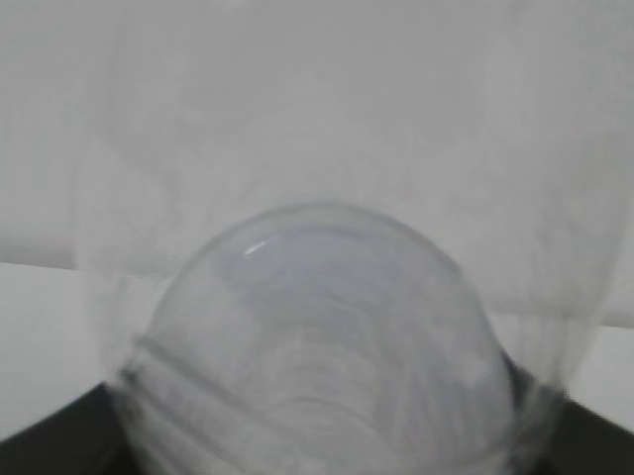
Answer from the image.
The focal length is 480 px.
- distance from camera to the point at [89, 108]? In centimetres, please. Leave out the unit.
= 30.0
- How far back from the lens is the point at [615, 418]? In centimetres, please. Leave out the unit.
= 27.3
- From the camera, how far is the point at [90, 195]? In centimetres, please. Leave out the unit.
= 32.5
- What's the depth of the point at [582, 394] in this frame? In centimetres, please. Leave out the unit.
= 28.5
